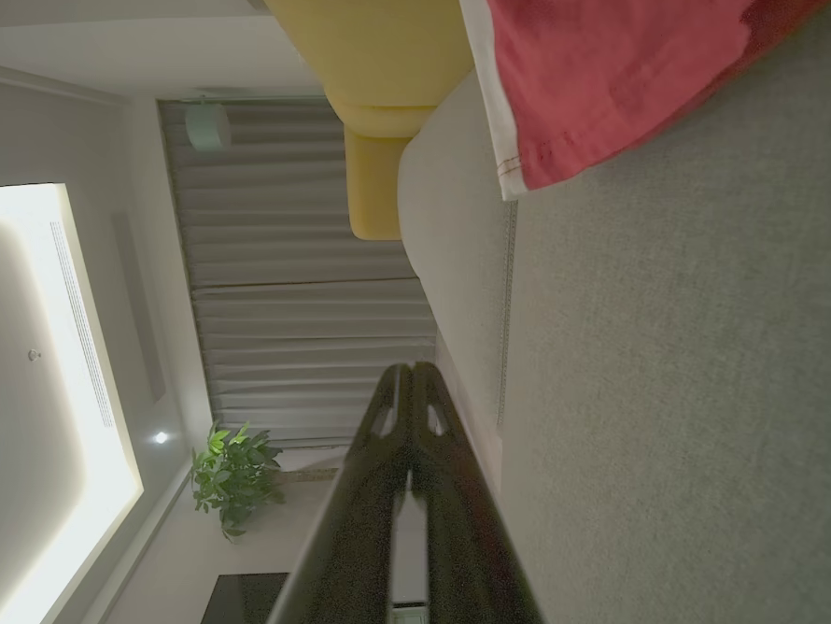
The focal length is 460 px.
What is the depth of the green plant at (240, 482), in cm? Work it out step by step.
True size ≈ 62.8 cm
Opposite edges: (208, 441), (259, 505)
Apparent size = sqrt((259 - 208)^2 + (505 - 441)^2) = 82 px
Distance = focal length * true size / apparent size = 460 * 62.8 / 82 = 352.3 cm
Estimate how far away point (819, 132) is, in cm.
11.7
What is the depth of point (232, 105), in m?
3.365
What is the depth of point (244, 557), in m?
3.064
